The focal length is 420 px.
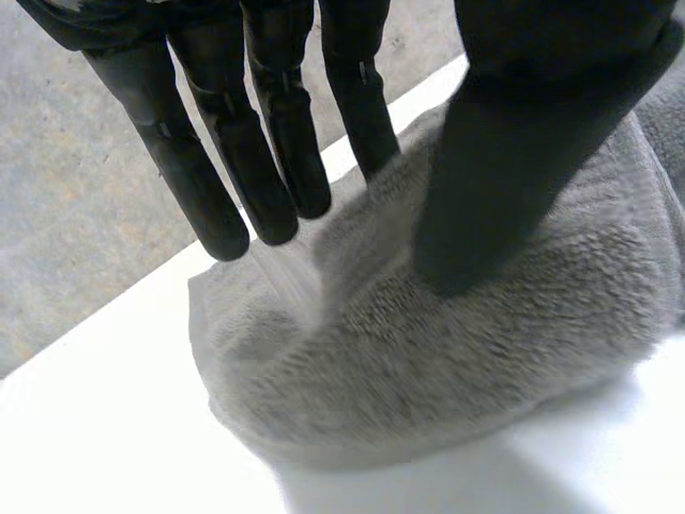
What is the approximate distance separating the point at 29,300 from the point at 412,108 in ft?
1.880

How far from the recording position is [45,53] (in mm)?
484

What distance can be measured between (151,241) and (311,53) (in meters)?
0.356

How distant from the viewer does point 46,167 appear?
1.668 ft

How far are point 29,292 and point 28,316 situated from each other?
3.1cm

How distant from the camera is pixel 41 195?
20.17 inches

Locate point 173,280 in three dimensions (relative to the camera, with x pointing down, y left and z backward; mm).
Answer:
(23, 204, -505)

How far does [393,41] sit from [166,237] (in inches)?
18.24

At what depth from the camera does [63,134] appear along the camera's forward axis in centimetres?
50.8

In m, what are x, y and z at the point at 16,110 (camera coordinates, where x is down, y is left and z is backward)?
(-0.174, 0.381, -0.485)

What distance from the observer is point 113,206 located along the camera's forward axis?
0.549m

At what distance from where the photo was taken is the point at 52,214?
1.711ft

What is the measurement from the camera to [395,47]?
0.672 meters

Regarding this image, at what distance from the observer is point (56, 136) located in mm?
506

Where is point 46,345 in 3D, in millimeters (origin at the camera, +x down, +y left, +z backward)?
(112, 391, -548)

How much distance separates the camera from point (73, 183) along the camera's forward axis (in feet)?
1.719

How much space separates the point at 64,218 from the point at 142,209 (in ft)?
0.301

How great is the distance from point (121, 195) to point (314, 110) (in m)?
0.298
